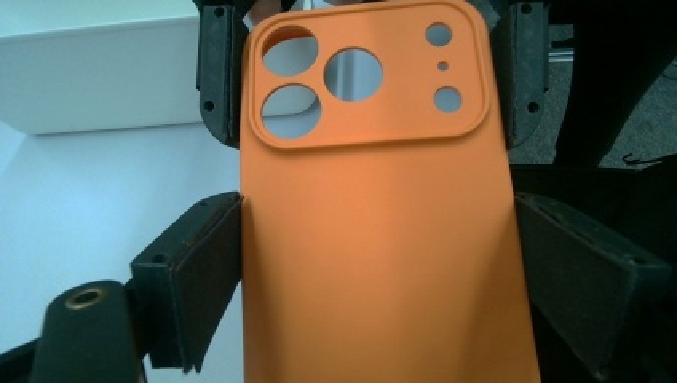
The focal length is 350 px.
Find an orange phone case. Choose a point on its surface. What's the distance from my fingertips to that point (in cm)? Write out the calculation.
Where the fingertips would meet: pixel (368, 214), depth: about 11.4 cm
Orange phone case: pixel (384, 288), depth: about 8.5 cm
Ahead = object depth - fingertip depth = 8.5 - 11.4 = -2.9 cm
Right of the fingertips: about 0.2 cm
Down from the fingertips: about 1.6 cm
Total distance = sqrt(ahead^2 + right^2 + down^2) = sqrt((-2.9)^2 + 0.2^2 + 1.6^2) = 3.3 cm
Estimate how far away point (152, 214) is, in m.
0.244
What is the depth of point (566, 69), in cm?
115.7
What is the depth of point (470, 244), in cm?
8.5
